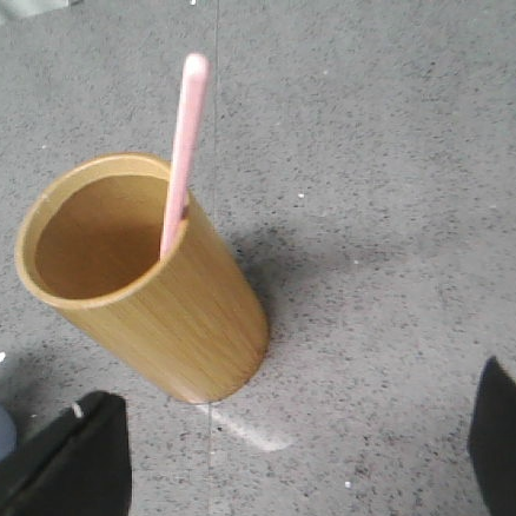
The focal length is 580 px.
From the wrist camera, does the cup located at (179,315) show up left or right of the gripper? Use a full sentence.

Aligning the TCP with the cup located at (179,315) requires a shift to the left.

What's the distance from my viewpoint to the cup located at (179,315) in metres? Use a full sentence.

The z-distance from the camera to the cup located at (179,315) is 0.260m.

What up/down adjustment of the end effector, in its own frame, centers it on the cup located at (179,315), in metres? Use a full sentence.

The up/down offset of the cup located at (179,315) from the tool axis, in gripper coordinates, is 0.040m down.

